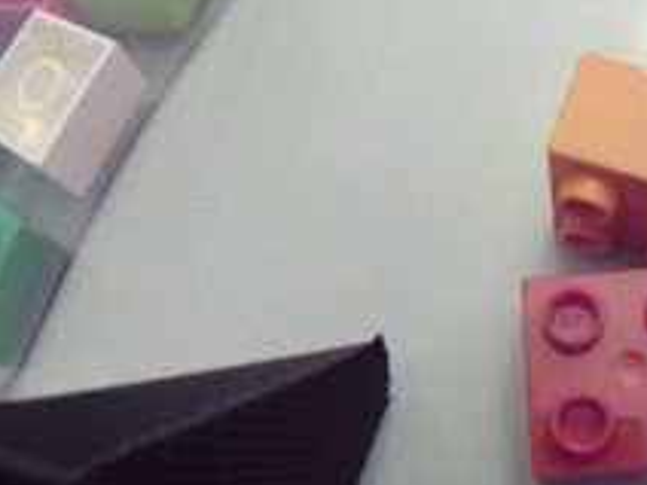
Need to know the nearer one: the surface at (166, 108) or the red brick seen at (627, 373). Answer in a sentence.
The surface at (166, 108) and the red brick seen at (627, 373) differ in depth, and the closer of them is the red brick seen at (627, 373).
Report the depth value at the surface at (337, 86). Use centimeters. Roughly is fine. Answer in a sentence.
Measured from the camera, the surface at (337, 86) is 15 cm away.
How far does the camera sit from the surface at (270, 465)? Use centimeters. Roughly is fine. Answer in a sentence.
The distance between the lens and the surface at (270, 465) is 8 cm.
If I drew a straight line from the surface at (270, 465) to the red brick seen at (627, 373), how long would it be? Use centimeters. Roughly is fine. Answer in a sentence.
The actual distance between the surface at (270, 465) and the red brick seen at (627, 373) is close to 5 cm.
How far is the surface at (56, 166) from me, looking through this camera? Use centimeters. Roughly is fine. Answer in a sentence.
Relative to the camera, the surface at (56, 166) sits at a depth of 14 cm.
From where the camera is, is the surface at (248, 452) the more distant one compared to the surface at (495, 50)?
no
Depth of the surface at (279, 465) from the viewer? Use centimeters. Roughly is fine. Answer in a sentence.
Relative to the camera, the surface at (279, 465) sits at a depth of 8 cm.
